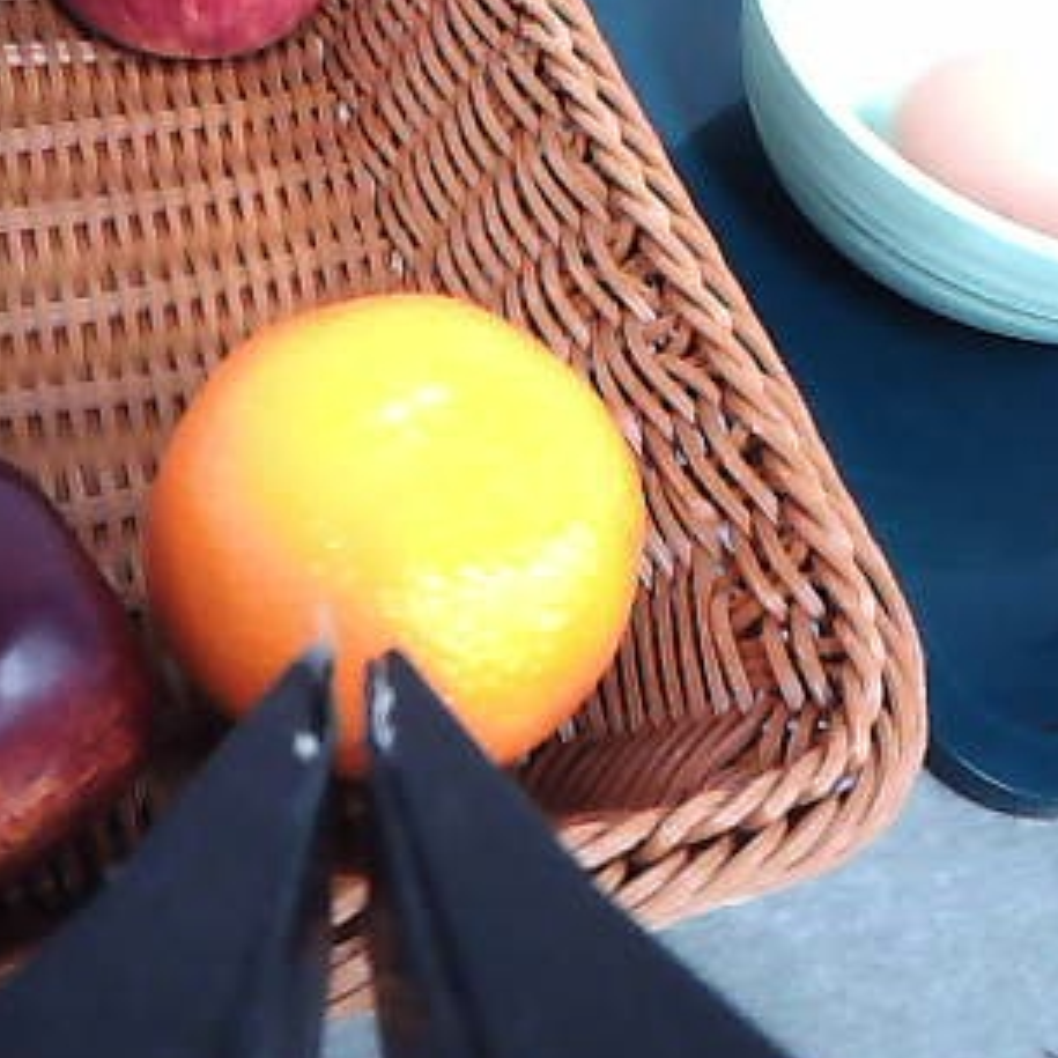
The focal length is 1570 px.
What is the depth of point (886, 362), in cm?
34.0
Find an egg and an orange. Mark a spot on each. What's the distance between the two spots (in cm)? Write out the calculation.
Egg: at (1056, 137), depth ≈ 37.1 cm
Orange: at (393, 473), depth ≈ 22.6 cm
Difference across the image ≈ 17.1 cm
Depth difference = 37.1 - 22.6 = 14.5 cm
Total distance = sqrt(difference across the image^2 + depth difference^2) = sqrt(17.1^2 + 14.5^2) = 22.4 cm
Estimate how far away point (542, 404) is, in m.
0.24
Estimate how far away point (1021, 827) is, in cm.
28.5
